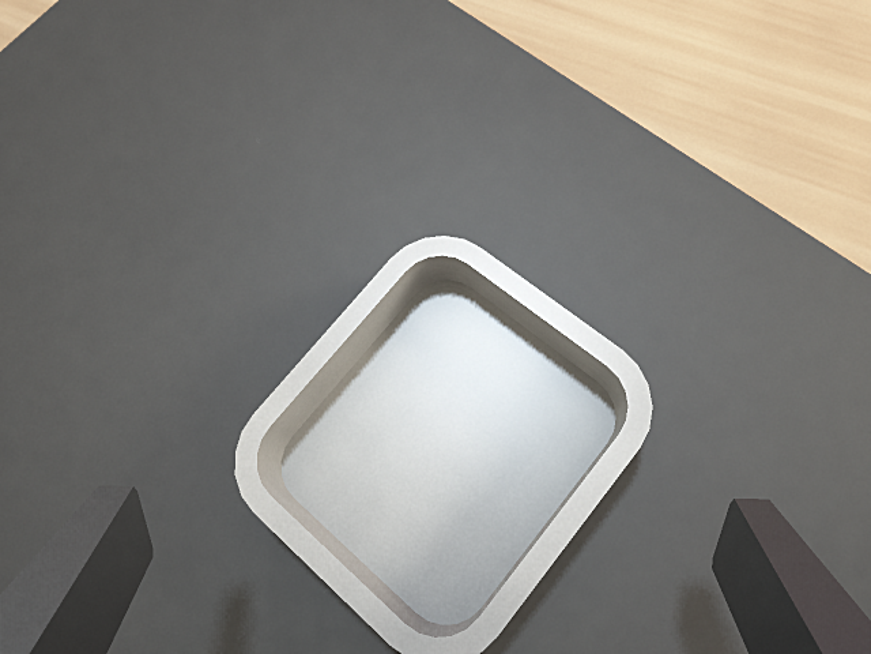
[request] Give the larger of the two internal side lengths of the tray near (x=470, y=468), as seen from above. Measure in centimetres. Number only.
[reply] 7
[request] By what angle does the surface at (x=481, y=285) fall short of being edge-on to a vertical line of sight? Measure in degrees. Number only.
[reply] 1
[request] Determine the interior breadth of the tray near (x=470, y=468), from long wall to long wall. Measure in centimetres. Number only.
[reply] 6
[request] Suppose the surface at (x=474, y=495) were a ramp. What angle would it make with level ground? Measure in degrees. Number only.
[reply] 0
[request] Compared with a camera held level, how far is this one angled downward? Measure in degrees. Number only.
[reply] 72
